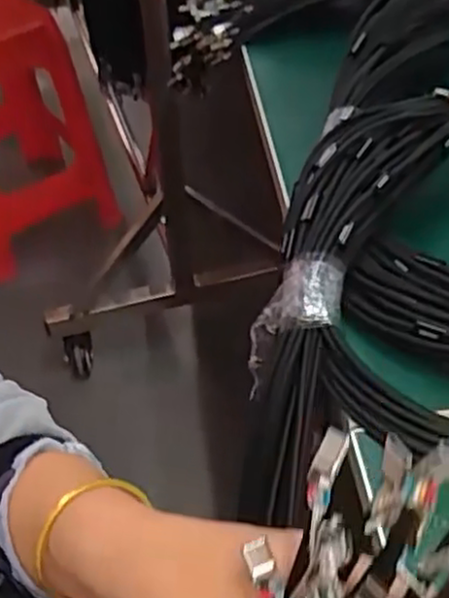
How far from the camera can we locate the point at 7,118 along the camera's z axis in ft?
5.904

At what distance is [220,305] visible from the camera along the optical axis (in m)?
1.457

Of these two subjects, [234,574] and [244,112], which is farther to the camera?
[244,112]

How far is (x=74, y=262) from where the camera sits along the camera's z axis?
1.777 m

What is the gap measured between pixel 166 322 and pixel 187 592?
51.39 inches

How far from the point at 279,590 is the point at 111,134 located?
1.545 metres

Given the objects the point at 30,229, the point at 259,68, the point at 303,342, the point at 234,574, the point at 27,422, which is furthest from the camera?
the point at 30,229

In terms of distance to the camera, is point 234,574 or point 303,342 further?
point 303,342

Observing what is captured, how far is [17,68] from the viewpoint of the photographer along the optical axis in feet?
5.088

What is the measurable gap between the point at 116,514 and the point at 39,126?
1.668 metres

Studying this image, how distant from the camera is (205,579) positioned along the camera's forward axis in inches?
8.15

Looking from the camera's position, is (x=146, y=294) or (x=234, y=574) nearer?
(x=234, y=574)

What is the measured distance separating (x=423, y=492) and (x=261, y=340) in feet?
0.978

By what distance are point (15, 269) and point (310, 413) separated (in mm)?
1469

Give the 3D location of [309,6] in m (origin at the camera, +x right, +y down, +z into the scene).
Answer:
(0.081, -0.272, 0.771)

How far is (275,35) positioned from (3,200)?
1.080m

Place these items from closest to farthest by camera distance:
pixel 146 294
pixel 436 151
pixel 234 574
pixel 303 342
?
pixel 234 574, pixel 303 342, pixel 436 151, pixel 146 294

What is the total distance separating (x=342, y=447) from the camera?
0.599 ft

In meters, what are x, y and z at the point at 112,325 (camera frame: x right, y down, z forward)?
(-0.219, 0.058, 1.414)

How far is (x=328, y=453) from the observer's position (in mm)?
184

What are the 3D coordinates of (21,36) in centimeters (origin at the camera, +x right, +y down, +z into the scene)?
(-38.8, -48.2, 150.4)

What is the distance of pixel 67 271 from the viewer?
1.799 m

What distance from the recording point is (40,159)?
1.951m
